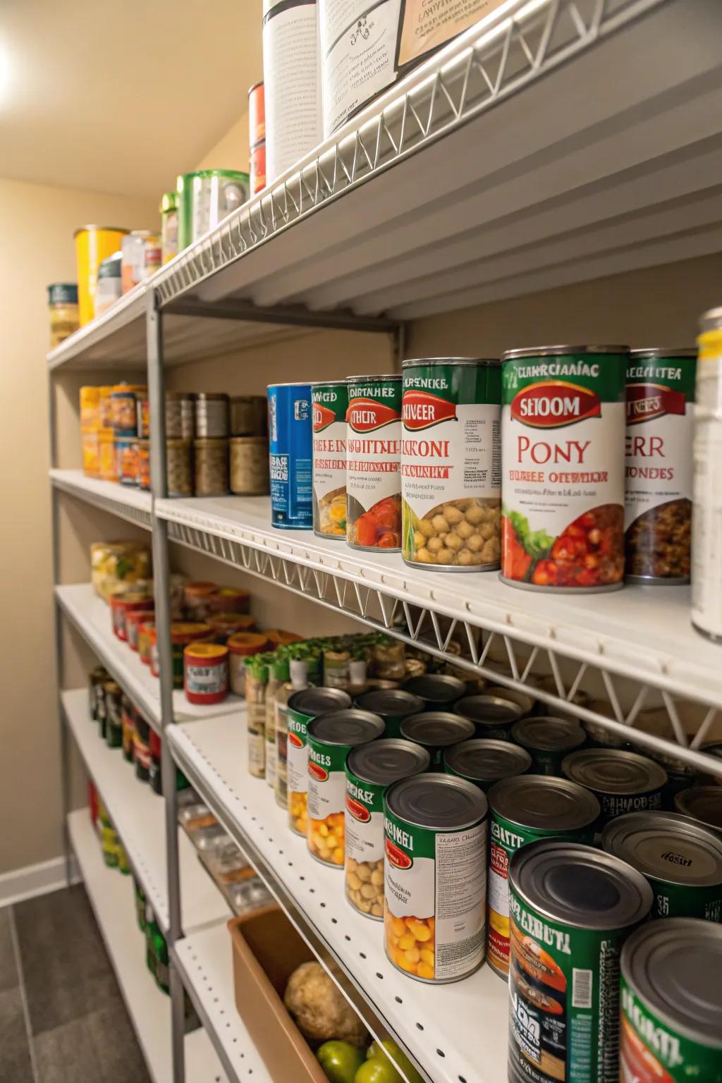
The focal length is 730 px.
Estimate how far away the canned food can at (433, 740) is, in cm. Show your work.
Edge pixels: (473, 724), (430, 767)
Physical size: about 7.8 cm
Apparent size = sqrt((473 - 430)^2 + (767 - 724)^2) = 61 px
Depth = focal length * physical size / apparent size = 730 * 7.8 / 61 = 93.3 cm
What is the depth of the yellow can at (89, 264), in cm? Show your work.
Edge pixels: (115, 228), (80, 326)
Physical size: about 31.4 cm
Apparent size = sqrt((115 - 80)^2 + (326 - 228)^2) = 104 px
Depth = focal length * physical size / apparent size = 730 * 31.4 / 104 = 220.4 cm
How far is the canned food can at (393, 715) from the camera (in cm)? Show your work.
Edge pixels: (358, 696), (399, 736)
Physical size: about 8.2 cm
Apparent size = sqrt((399 - 358)^2 + (736 - 696)^2) = 57 px
Depth = focal length * physical size / apparent size = 730 * 8.2 / 57 = 105.0 cm
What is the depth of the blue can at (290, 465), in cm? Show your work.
Edge pixels: (289, 384), (291, 529)
Physical size: about 19.8 cm
Apparent size = sqrt((291 - 289)^2 + (529 - 384)^2) = 145 px
Depth = focal length * physical size / apparent size = 730 * 19.8 / 145 = 99.7 cm
